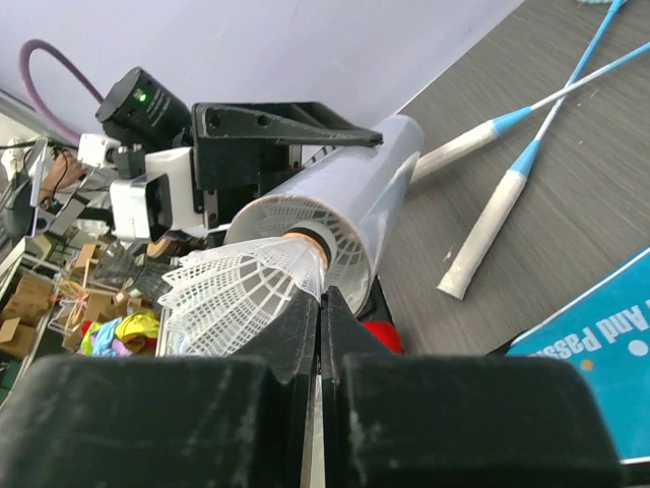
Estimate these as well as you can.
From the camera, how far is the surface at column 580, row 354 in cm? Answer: approximately 32.2 cm
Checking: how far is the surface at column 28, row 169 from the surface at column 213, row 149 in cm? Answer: approximately 55.3 cm
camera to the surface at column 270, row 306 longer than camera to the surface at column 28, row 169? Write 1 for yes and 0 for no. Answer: 0
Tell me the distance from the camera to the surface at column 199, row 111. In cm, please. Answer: approximately 26.3 cm
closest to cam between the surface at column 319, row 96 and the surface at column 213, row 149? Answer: the surface at column 213, row 149
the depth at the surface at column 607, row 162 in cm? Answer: approximately 40.0 cm
